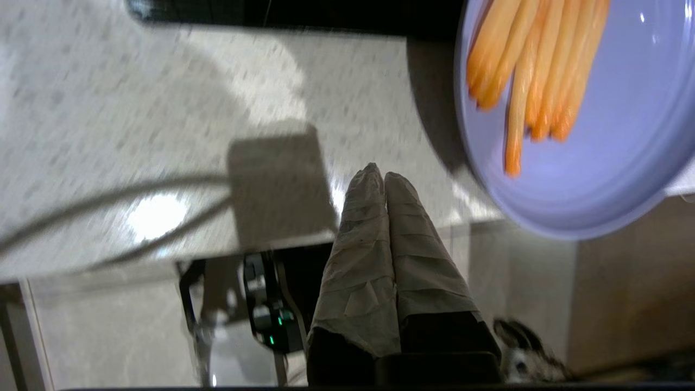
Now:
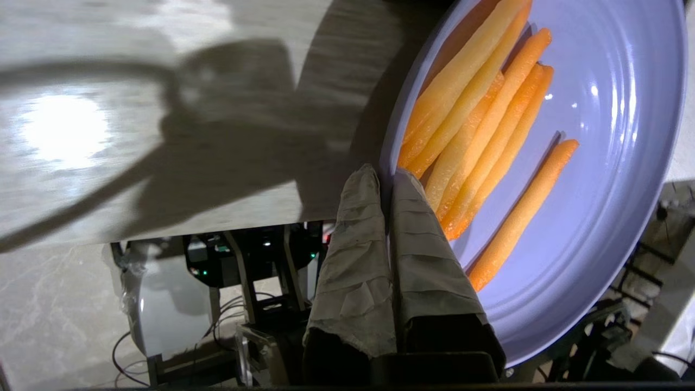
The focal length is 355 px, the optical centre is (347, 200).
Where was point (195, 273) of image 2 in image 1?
[261, 340]
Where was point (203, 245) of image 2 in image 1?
[267, 312]
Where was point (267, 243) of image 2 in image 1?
hidden
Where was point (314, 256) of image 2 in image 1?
hidden
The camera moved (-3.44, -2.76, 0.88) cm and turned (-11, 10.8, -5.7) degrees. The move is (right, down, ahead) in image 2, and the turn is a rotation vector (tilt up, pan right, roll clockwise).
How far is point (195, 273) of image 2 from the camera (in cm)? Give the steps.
In image 1: (261, 340)
Lens distortion: small
With the camera's turn undone = (261, 340) rotated by (11, -10.8, 5.7) degrees = (182, 260)
Shift in x = 182 - 195 = -13 px
Pixels from centre = 182 - 347 = -165 px
Depth = (focal length * move right - pixels from centre * move ahead) / shift = (355 * (-3.44) - (-165) * 0.88) / (-13) = (-1221.2 - (-145.2)) / (-13) = -1076 / (-13) = 82.8 cm
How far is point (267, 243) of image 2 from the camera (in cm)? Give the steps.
In image 1: hidden, so can't triangulate
Depth ≈ 83.6 cm
